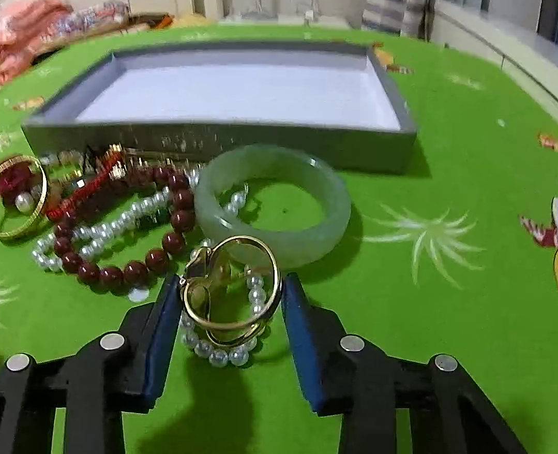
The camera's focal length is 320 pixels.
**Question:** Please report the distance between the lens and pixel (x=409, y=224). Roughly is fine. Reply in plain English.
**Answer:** The camera is separated from pixel (x=409, y=224) by 7 inches.

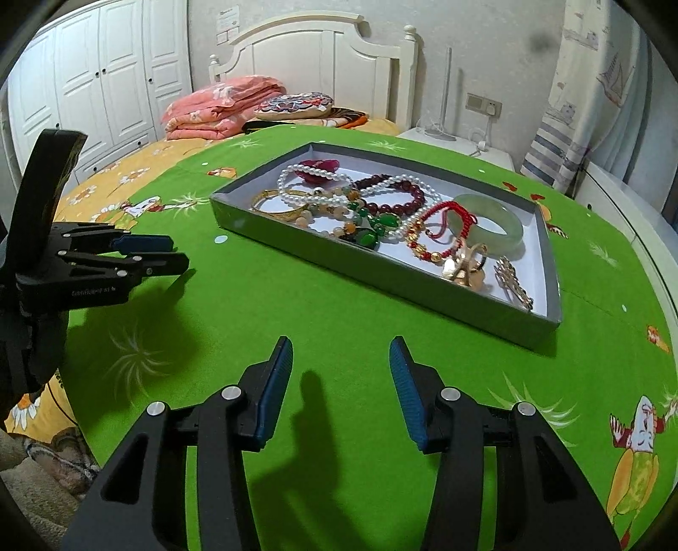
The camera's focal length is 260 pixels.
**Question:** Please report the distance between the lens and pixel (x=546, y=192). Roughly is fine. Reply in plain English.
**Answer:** The camera is separated from pixel (x=546, y=192) by 12 inches.

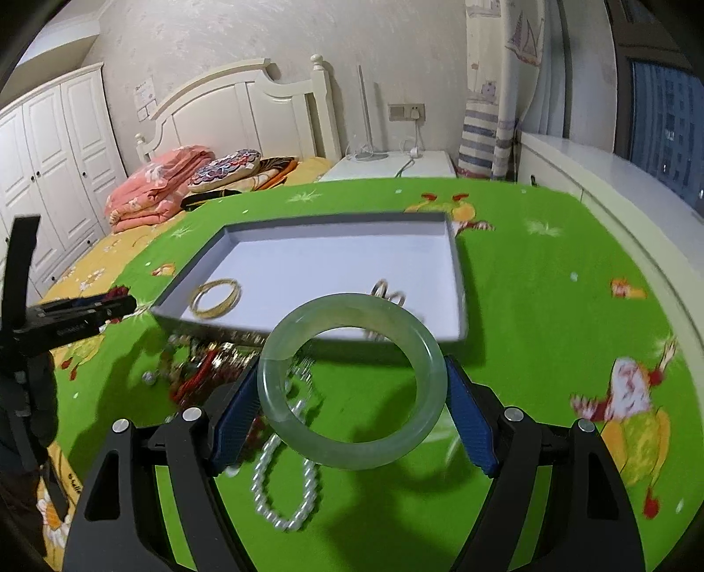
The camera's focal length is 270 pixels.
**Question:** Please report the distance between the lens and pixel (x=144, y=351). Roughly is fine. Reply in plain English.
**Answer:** The camera is separated from pixel (x=144, y=351) by 9 inches.

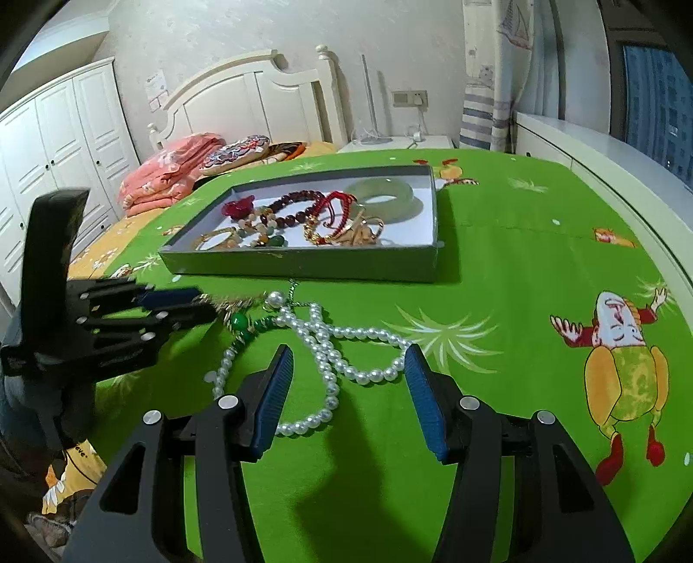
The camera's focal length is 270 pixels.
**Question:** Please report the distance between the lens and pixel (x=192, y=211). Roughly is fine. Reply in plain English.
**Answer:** The camera is separated from pixel (x=192, y=211) by 17 inches.

